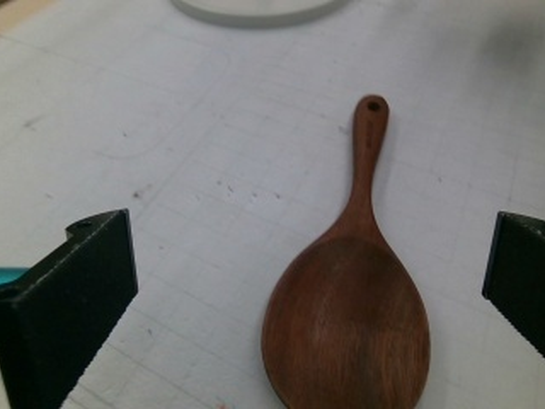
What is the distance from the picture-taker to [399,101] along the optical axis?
28.3cm

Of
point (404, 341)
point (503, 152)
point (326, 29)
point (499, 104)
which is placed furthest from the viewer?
point (326, 29)

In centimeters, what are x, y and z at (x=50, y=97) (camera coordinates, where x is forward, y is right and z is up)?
(29.1, -17.6, 8.4)

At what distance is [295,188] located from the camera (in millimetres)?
232

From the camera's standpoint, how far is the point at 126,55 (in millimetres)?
324

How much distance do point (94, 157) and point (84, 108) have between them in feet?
0.19

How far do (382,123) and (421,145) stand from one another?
0.103ft

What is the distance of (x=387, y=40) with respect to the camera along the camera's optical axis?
336mm

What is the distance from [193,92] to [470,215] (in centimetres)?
21.6

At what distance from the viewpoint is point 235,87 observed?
0.29 m

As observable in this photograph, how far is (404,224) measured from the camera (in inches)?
8.48

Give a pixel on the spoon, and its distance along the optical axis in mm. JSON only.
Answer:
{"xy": [349, 299], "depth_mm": 176}

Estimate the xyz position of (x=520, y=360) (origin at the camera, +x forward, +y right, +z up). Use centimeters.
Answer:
(16.9, 11.5, -7.2)

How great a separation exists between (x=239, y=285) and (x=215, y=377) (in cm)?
4.6

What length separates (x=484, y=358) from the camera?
0.17 meters

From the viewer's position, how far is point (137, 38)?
34.1cm

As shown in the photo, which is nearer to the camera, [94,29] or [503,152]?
[503,152]

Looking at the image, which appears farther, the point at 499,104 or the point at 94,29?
the point at 94,29
